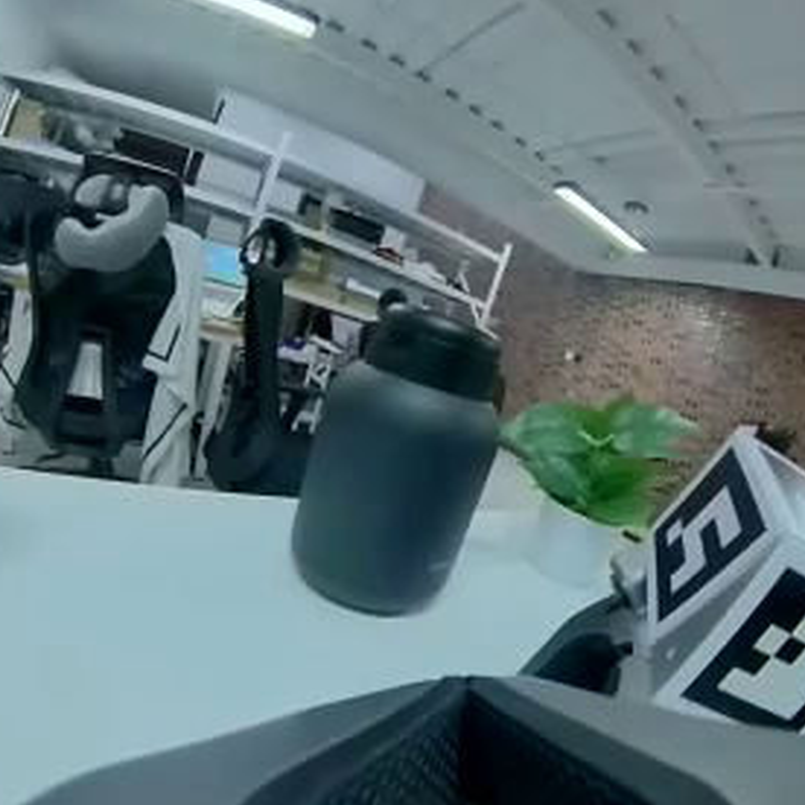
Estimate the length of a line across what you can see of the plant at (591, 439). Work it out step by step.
Physical span ≈ 12.5 cm
Edges: (560, 506), (610, 400)
Span in pixels = √((610 − 560)² + (506 − 400)²) = 117 px
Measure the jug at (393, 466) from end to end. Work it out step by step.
Physical span ≈ 21.7 cm
Edges: (340, 605), (450, 319)
Span in pixels = √((450 − 340)² + (605 − 319)²) = 306 px
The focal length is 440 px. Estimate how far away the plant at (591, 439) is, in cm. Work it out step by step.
Depth = focal length × physical span / span in pixels = 440 × 12.5 / 117 = 47.0 cm
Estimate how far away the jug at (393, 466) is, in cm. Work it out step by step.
Depth = focal length × physical span / span in pixels = 440 × 21.7 / 306 = 31.2 cm
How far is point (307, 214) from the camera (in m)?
2.93
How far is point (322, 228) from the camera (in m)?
2.91
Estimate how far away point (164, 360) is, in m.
1.12
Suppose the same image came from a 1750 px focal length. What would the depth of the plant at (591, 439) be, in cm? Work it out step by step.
Depth = focal length × physical span / span in pixels = 1750 × 12.5 / 117 = 187.0 cm
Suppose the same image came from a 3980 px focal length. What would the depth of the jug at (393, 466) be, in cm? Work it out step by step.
Depth = focal length × physical span / span in pixels = 3980 × 21.7 / 306 = 282.2 cm
